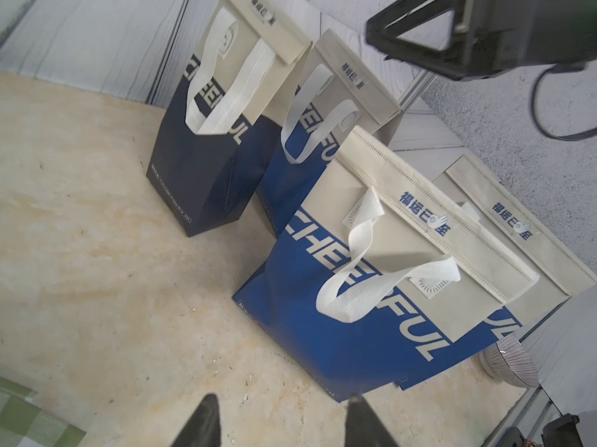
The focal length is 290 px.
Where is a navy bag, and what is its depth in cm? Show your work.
Pixel: (217, 139)
Opposite edges: (179, 221), (274, 8)
Apparent size = sqrt((274 - 179)**2 + (221 - 8)**2) = 233 px
Physical size ~ 25.1 cm
Distance from the camera = focal length * physical size / apparent size = 290 * 25.1 / 233 = 31.2 cm
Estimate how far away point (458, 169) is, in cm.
36.2
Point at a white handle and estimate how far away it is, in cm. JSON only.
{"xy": [347, 308], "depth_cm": 26.2}
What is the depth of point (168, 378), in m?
0.295
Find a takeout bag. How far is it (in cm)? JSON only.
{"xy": [338, 97], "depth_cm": 40.6}
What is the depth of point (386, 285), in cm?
25.2
